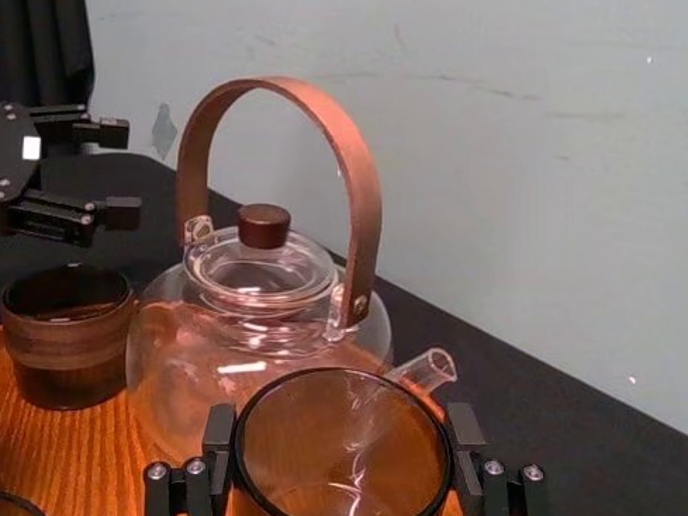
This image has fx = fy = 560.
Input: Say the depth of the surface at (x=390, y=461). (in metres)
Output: 0.189 metres.
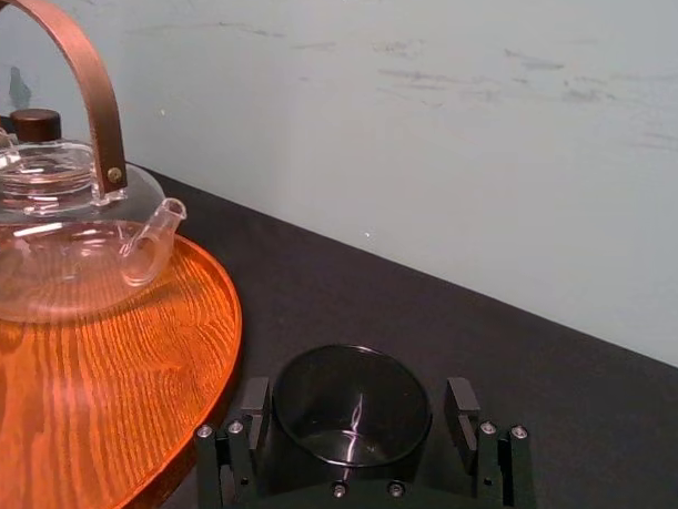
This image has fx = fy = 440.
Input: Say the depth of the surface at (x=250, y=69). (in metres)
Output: 0.434 metres.
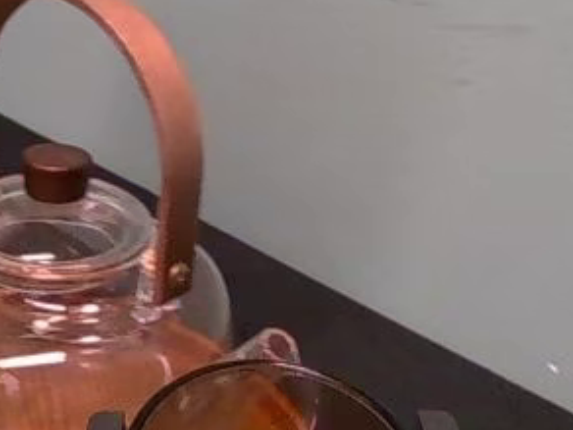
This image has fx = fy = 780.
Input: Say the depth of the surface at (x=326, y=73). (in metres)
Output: 0.466 metres.
